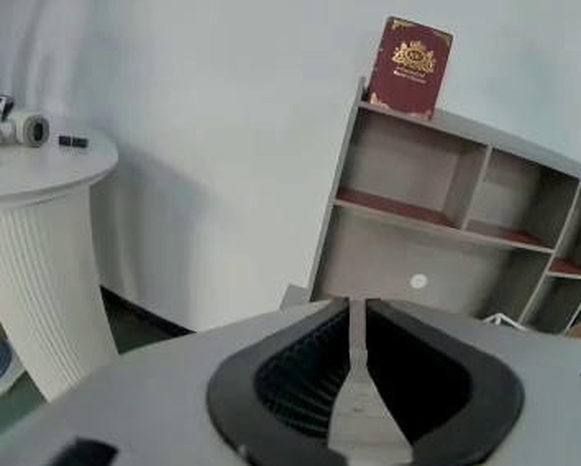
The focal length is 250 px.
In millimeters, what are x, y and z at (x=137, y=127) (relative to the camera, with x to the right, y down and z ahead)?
(-512, -312, 731)

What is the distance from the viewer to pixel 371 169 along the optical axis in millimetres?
605

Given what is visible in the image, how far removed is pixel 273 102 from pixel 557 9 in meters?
0.927

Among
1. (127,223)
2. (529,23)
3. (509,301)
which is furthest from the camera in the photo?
(127,223)

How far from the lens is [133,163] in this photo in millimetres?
781

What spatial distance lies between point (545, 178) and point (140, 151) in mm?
1273

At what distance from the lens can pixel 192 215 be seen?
0.791 m

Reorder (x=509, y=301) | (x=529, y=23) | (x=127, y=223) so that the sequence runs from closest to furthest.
(x=529, y=23) < (x=509, y=301) < (x=127, y=223)

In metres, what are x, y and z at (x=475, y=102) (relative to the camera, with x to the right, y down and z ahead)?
(0.470, -0.327, 0.464)

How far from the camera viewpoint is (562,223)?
41.4 cm

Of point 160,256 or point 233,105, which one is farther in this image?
point 160,256

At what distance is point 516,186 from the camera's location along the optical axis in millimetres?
518

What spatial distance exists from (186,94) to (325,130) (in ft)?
1.397

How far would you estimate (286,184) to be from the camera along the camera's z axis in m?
0.677

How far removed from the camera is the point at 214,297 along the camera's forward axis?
2.951 ft

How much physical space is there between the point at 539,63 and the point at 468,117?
0.301m

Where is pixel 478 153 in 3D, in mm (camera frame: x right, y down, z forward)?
(422, -168, 437)

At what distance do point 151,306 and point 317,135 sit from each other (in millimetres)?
934

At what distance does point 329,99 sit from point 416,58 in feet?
0.782

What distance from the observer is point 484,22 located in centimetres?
36.6

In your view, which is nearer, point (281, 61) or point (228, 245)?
point (281, 61)

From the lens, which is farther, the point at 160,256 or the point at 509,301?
the point at 160,256

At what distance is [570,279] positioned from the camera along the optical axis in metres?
0.536
